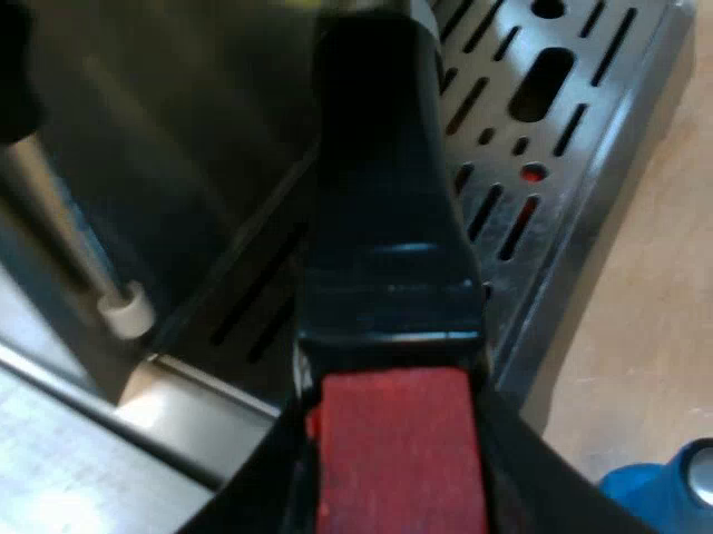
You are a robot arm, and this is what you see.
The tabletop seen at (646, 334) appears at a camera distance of 303mm.
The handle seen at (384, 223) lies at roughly 104mm from the camera.
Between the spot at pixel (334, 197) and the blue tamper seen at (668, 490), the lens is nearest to the spot at pixel (334, 197).
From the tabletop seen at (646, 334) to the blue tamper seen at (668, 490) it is 107mm.
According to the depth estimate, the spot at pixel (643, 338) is 301mm from the camera.
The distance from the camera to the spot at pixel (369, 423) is 87mm.
